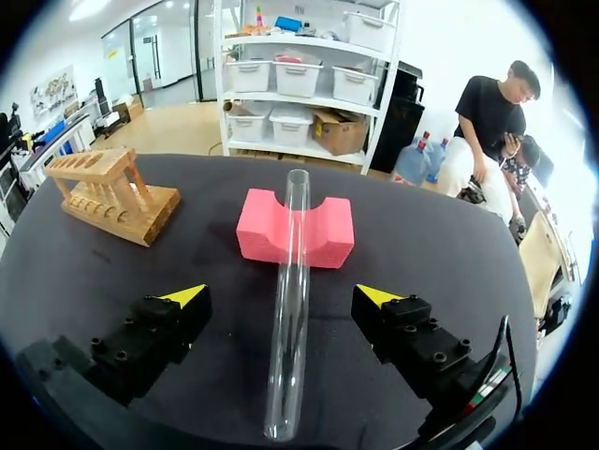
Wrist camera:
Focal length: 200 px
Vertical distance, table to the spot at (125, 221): 0.6 inches
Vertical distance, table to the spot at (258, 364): 0.0 inches
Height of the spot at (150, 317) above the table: 2.7 inches
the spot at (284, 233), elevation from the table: 1.1 inches
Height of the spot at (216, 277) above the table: 0.0 inches
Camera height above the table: 5.5 inches
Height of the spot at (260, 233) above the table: 1.4 inches
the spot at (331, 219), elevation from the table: 1.6 inches
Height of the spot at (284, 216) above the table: 1.2 inches
